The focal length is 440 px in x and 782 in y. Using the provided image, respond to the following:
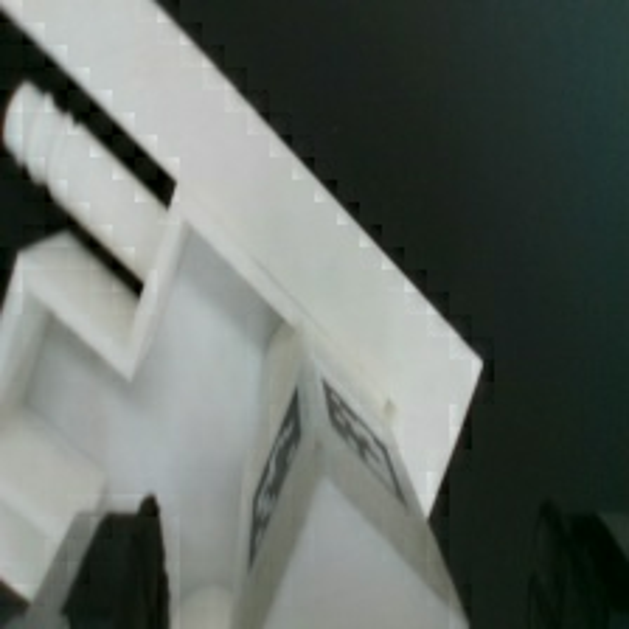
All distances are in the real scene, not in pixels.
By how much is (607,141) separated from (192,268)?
155mm

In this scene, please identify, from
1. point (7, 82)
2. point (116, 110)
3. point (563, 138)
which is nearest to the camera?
point (116, 110)

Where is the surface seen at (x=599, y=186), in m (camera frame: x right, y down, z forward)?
(0.106, -0.026, 0.168)

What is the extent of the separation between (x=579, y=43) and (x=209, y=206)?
136 mm

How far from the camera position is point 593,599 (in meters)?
0.071

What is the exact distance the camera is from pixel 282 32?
0.492ft

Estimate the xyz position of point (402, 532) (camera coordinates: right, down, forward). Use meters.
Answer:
(0.015, 0.023, 0.082)

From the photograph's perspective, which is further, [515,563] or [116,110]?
[515,563]

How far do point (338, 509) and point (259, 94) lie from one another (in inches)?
4.02

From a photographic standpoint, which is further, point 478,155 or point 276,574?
point 478,155

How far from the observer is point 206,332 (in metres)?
0.158

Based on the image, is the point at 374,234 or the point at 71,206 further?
the point at 374,234

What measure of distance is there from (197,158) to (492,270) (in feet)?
0.359

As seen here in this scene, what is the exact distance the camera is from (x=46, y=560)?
0.150 m

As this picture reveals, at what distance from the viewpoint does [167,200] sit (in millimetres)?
151

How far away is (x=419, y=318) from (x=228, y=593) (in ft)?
0.310

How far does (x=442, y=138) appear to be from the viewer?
0.524 ft

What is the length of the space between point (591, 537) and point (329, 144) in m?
0.106

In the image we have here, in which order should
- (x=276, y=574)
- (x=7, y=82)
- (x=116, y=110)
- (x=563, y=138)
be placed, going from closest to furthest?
(x=276, y=574) < (x=116, y=110) < (x=7, y=82) < (x=563, y=138)

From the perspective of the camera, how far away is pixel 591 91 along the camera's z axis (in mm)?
163

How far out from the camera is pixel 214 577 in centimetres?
16.9

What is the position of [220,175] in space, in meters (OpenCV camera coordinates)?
(-0.028, -0.021, 0.125)

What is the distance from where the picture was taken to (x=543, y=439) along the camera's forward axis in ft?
0.583
